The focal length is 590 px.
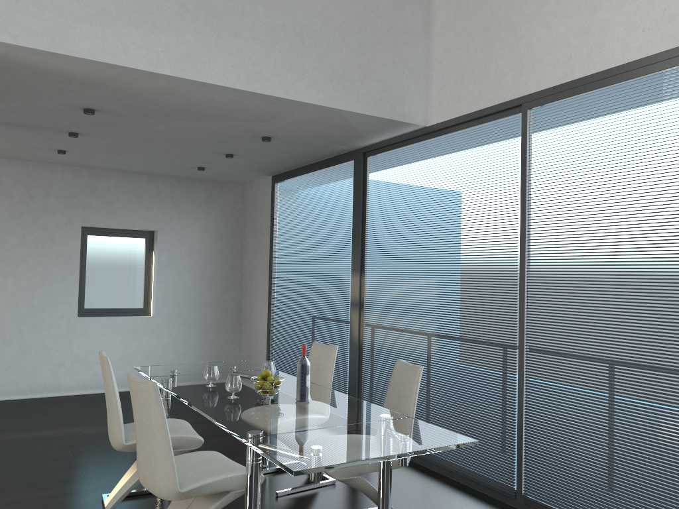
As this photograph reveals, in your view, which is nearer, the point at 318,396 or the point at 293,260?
the point at 318,396

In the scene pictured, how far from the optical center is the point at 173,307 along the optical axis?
7550 mm

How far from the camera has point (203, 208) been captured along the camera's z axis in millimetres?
7779

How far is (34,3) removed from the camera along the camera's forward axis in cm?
330

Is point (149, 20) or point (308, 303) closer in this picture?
point (149, 20)

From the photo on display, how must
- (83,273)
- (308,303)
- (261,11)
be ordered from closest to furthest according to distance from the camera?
(261,11)
(308,303)
(83,273)

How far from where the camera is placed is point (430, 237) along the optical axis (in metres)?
4.71

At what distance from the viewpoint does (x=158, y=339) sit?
744 centimetres

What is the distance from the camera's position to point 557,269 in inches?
143

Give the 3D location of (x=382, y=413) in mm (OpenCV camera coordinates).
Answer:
(234, 857, 3173)

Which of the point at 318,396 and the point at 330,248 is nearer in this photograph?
the point at 318,396

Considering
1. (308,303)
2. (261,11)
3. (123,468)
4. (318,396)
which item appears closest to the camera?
(318,396)

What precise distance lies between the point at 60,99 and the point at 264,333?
386cm

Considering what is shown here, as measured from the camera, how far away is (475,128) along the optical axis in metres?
4.29

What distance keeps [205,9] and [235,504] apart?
319 centimetres

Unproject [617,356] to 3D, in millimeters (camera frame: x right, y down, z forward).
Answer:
(1540, 563, 3255)

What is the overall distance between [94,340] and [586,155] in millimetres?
5896

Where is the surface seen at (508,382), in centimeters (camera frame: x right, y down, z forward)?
(113, 85, 391)

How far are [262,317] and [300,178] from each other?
1.86 meters

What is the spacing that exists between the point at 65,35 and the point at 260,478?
105 inches

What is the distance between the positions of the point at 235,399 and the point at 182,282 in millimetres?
4472

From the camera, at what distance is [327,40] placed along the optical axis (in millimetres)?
4280

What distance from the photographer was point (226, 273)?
26.0 feet
